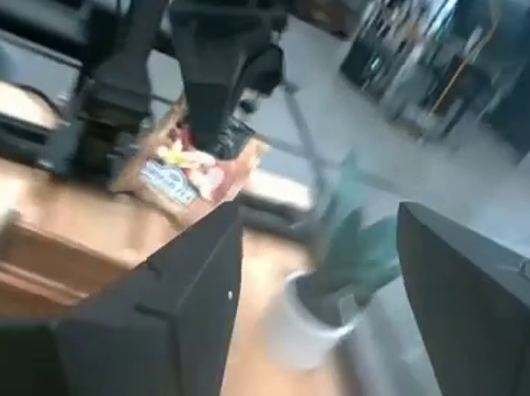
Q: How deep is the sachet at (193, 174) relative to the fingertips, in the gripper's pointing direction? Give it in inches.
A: 5 inches along the approach axis.
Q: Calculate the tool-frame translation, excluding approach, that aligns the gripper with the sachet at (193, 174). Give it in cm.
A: You'd move 6 centimetres left and 5 centimetres down.
